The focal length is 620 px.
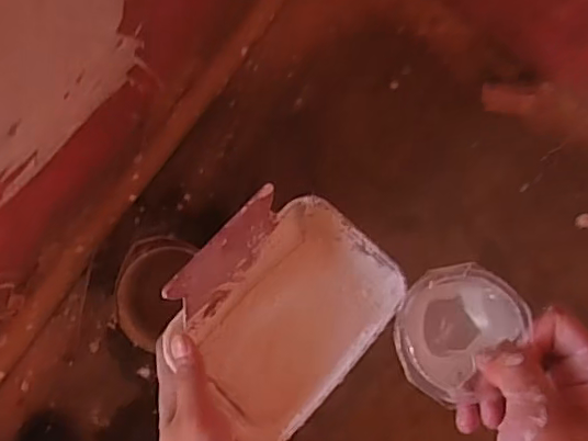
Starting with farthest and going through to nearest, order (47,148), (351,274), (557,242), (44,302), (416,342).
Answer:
1. (557,242)
2. (44,302)
3. (47,148)
4. (351,274)
5. (416,342)

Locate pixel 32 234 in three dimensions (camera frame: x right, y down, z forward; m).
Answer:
(-0.468, 0.025, 1.112)

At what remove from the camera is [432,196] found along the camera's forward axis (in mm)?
1252

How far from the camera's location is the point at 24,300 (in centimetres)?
115.7

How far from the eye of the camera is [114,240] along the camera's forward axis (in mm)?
1200

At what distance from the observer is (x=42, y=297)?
1166 mm

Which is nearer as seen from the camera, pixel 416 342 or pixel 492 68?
pixel 416 342

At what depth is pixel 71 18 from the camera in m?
0.76

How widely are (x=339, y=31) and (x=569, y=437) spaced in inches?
42.19

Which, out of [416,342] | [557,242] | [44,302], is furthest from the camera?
[557,242]

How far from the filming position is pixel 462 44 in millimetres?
1340

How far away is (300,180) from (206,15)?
1.213ft

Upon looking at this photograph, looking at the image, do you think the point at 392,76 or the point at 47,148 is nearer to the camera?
the point at 47,148

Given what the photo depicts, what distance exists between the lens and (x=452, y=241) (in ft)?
4.05

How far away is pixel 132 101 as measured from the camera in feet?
3.80

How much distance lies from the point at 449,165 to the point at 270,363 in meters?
0.86

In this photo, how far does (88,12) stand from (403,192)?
711 millimetres

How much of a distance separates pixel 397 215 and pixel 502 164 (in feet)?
0.77

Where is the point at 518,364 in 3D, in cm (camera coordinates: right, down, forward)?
(11.6, 7.5, 32.2)

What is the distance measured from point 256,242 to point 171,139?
0.80 m

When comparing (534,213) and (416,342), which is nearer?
(416,342)

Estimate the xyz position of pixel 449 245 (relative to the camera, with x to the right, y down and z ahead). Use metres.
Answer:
(0.309, 0.049, 1.236)

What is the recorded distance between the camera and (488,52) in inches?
52.81
